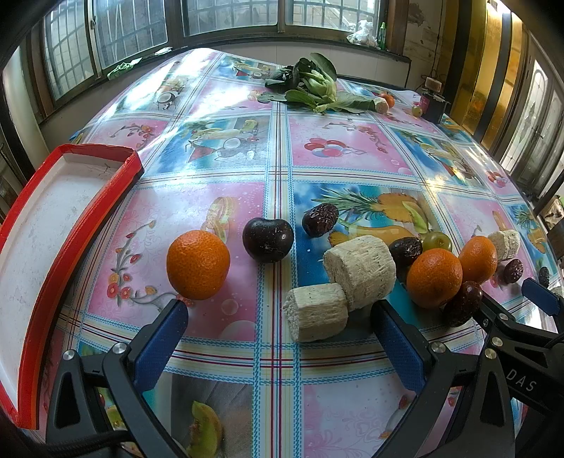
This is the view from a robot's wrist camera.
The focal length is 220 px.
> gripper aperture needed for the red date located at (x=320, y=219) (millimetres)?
About 18 millimetres
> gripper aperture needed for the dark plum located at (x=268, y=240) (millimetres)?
About 29 millimetres
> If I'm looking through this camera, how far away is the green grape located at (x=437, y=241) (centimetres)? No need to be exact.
About 11 centimetres
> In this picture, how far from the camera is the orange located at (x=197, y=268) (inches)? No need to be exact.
About 4 inches
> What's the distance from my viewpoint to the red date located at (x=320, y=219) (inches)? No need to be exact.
About 5 inches
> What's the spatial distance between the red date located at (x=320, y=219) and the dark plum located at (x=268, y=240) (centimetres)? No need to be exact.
About 4 centimetres
